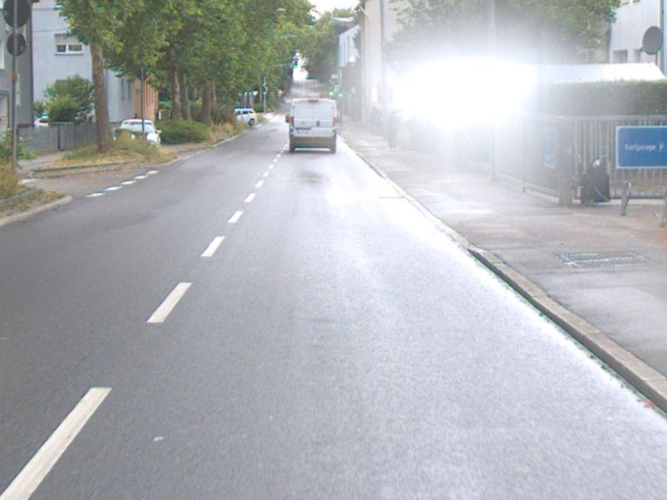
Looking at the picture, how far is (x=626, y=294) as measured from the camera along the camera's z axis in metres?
13.4

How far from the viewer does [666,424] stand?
8270 millimetres

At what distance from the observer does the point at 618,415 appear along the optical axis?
8606mm

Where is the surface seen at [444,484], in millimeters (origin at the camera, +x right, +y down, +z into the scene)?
(497, 992, 6999)

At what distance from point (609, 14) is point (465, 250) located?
31.4 m

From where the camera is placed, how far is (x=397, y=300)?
14.0 metres

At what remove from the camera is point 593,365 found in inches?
403

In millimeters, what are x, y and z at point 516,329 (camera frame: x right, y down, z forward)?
(1400, 578, 11889)

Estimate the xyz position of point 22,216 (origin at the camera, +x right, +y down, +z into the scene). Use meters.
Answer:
(-4.82, -0.50, 24.10)

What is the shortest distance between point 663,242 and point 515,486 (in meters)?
12.1

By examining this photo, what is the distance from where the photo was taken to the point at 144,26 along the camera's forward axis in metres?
52.2

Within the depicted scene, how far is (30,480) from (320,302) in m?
6.93

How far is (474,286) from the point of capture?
15.2m

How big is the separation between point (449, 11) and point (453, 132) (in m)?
9.46

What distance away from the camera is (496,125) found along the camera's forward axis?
124 feet

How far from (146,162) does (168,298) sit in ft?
113

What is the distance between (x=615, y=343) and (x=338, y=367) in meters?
1.98

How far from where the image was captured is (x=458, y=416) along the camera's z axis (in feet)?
27.7
